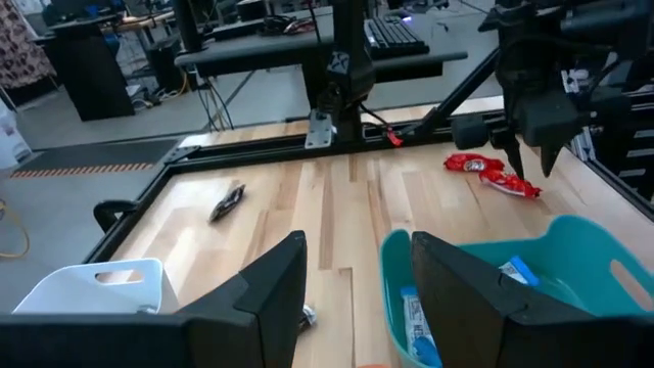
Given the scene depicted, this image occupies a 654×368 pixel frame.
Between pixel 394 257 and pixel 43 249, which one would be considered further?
pixel 43 249

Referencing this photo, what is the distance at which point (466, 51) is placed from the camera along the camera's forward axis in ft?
2.805

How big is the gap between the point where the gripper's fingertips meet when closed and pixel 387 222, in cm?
36.0

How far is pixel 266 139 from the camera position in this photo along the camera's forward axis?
2.290 feet

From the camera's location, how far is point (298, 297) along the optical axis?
9.1cm

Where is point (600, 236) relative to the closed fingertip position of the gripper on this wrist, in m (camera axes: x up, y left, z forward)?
(-0.025, -0.231, 0.183)

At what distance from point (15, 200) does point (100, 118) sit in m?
1.640

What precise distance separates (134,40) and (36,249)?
3744 millimetres

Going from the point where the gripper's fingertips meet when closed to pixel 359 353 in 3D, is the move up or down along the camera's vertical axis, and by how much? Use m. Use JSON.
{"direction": "down", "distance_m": 0.140}

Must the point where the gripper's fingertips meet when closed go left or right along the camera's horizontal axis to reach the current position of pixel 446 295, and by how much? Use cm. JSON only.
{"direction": "right", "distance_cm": 1.8}

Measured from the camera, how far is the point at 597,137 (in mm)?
591

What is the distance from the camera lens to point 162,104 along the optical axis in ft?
13.110

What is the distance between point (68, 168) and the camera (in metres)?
2.922

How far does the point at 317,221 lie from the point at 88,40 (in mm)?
4190

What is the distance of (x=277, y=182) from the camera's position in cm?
58.7

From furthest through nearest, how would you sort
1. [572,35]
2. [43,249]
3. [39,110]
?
[39,110]
[43,249]
[572,35]

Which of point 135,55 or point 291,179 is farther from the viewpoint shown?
point 135,55

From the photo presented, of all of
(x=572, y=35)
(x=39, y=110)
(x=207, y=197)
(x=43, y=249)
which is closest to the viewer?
(x=572, y=35)

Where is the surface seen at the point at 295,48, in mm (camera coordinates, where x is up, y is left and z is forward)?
(371, 92, 886)

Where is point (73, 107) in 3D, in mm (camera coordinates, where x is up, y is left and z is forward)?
(1075, 3487, 4444)

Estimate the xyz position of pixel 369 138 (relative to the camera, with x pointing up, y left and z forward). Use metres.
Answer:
(0.093, -0.075, 0.633)

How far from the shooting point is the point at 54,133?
3.717 metres

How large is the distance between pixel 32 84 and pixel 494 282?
642.9cm

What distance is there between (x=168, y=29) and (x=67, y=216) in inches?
139.74

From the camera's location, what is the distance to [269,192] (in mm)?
566

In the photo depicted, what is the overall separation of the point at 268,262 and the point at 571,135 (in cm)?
38.3
